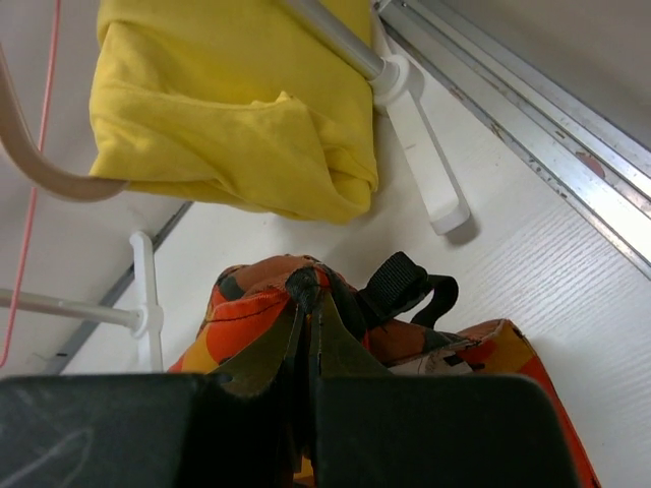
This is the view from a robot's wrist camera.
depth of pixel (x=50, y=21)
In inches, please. 18.4
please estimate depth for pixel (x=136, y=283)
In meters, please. 0.684
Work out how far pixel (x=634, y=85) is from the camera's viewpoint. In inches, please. 10.1
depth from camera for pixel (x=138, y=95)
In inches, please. 9.6
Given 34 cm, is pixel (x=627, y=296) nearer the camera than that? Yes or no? yes
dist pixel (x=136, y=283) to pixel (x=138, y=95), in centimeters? 51.2
